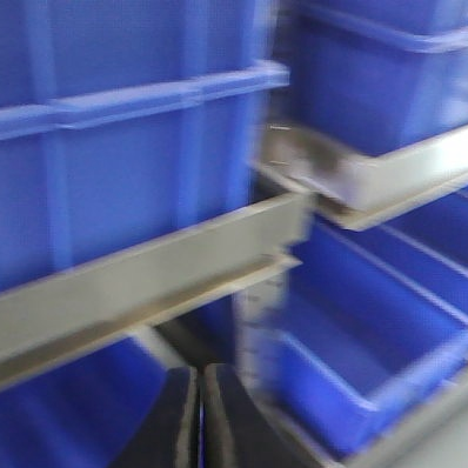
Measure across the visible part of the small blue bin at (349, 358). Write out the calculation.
True span ≈ 36.0 cm
Opposite edges: (306, 426), (402, 278)
Apparent span = √((402 - 306)² + (426 - 278)²) = 176 px
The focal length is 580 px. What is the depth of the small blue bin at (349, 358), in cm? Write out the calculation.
Depth = focal length × true span / apparent span = 580 × 36.0 / 176 = 118.6 cm
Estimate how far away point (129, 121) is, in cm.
50.1
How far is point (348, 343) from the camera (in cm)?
126.0
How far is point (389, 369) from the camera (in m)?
1.23
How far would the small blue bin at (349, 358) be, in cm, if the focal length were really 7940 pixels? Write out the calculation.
Depth = focal length × true span / apparent span = 7940 × 36.0 / 176 = 1624.1 cm
